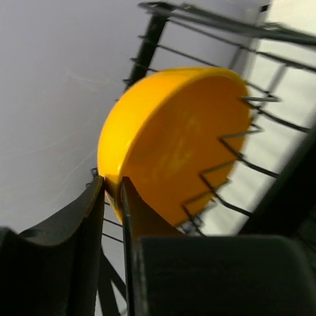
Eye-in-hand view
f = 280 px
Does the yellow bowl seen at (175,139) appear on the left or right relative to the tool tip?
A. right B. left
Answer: A
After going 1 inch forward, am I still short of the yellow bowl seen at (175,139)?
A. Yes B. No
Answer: A
